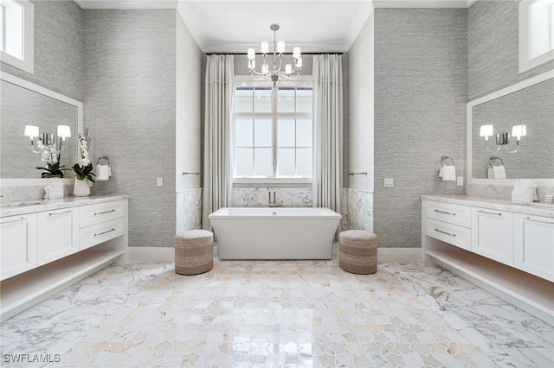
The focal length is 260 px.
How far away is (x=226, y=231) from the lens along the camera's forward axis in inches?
128

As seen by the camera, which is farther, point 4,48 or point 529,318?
point 4,48

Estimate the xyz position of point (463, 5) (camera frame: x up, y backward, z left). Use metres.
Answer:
(2.19, -3.21, -2.28)

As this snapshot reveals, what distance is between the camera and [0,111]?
2.29 m

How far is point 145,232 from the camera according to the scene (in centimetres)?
326

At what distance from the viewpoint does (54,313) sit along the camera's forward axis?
2.04 m

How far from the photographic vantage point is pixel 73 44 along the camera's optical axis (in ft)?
10.2

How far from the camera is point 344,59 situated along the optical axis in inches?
167

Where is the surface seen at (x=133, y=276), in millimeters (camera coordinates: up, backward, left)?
(-989, -2809, 1537)

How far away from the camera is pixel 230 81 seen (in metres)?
4.18

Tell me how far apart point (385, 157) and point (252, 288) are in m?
2.19

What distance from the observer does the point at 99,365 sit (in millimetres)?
1458

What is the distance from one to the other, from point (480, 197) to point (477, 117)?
0.96 metres

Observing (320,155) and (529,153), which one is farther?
(320,155)

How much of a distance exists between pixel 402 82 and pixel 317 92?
1.33m

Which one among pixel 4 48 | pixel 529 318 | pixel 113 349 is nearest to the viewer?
pixel 113 349

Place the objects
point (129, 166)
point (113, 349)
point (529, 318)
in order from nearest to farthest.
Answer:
point (113, 349) < point (529, 318) < point (129, 166)

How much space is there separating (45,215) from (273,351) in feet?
6.83

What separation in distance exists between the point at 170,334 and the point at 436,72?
3.90m

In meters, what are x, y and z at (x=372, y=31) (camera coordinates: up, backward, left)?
(1.90, -3.26, -1.19)

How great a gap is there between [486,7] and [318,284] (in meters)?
3.62

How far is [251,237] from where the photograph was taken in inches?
129
